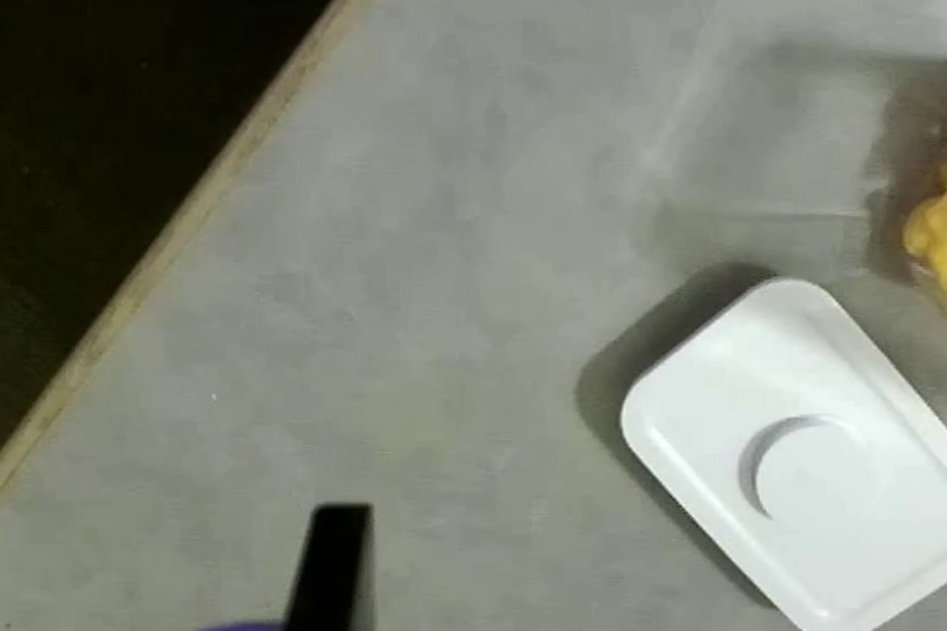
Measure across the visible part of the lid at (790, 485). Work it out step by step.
Actual size ≈ 10.7 cm
Endpoints: (717, 548), (909, 384)
Apparent size = √((909 − 717)² + (548 − 384)²) = 253 px
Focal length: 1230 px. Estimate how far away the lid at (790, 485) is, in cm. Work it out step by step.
Distance from the camera = focal length × actual size / apparent size = 1230 × 10.7 / 253 = 52.0 cm
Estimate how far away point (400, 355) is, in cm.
55.6
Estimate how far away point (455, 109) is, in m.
0.51
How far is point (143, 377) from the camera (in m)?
0.57
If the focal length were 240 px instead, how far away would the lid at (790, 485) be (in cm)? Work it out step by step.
Distance from the camera = focal length × actual size / apparent size = 240 × 10.7 / 253 = 10.2 cm
